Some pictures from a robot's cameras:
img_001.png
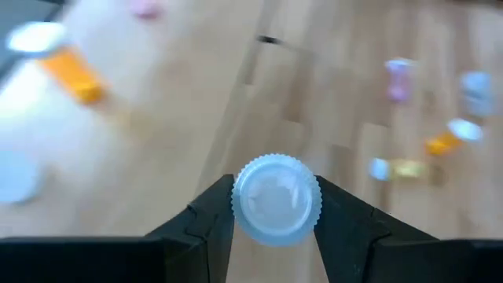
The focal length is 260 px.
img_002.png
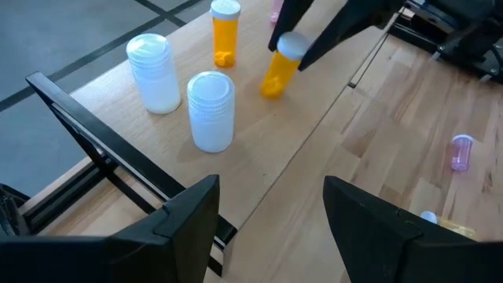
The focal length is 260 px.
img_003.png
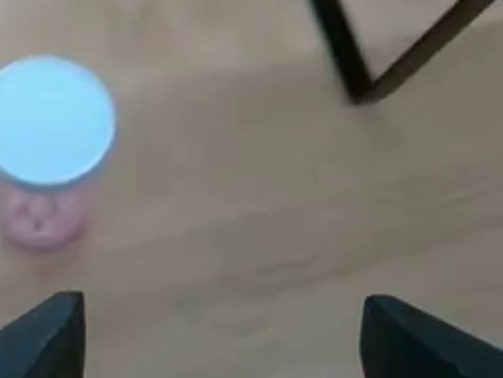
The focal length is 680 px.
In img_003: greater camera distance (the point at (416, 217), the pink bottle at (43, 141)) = point at (416, 217)
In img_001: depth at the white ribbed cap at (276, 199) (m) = 0.084
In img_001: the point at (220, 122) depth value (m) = 0.207
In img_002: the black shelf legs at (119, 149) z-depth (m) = 0.170
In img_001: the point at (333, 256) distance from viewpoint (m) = 0.081
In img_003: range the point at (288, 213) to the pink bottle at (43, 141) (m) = 0.104
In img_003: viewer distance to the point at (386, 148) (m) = 0.231
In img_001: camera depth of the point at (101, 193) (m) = 0.182
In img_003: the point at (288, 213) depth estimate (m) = 0.212
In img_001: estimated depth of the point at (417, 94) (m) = 0.403
